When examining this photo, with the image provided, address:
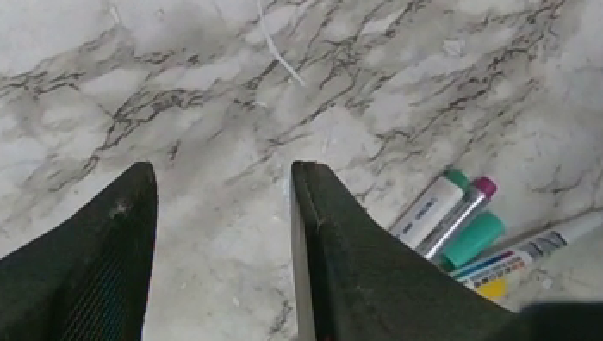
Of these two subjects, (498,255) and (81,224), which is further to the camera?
(498,255)

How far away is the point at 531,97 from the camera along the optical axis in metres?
0.347

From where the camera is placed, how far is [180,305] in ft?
0.986

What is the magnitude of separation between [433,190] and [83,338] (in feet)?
0.843

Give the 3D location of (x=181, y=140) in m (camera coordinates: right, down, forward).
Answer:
(-0.047, -0.012, 0.290)

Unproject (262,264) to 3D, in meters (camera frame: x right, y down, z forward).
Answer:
(-0.016, 0.037, 0.311)

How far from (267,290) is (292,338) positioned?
2.4cm

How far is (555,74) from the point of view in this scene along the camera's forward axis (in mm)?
351

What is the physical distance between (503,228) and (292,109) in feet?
0.371

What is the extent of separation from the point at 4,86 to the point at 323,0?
0.423 ft

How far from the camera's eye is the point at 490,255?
0.347 m

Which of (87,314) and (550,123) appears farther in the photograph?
(550,123)

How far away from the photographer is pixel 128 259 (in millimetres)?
114

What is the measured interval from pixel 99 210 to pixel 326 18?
20.6 centimetres

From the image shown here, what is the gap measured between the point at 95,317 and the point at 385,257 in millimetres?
36

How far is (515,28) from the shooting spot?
1.111 feet

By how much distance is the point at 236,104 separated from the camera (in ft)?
0.970

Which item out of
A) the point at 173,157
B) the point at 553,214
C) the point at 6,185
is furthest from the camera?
the point at 553,214

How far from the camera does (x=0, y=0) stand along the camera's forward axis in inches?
10.11

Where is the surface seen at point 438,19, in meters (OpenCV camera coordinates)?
(0.059, -0.066, 0.323)

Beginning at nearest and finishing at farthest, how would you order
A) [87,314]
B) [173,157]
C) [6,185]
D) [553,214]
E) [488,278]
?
[87,314] < [6,185] < [173,157] < [488,278] < [553,214]

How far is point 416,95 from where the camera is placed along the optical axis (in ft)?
1.066

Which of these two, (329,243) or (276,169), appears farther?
(276,169)
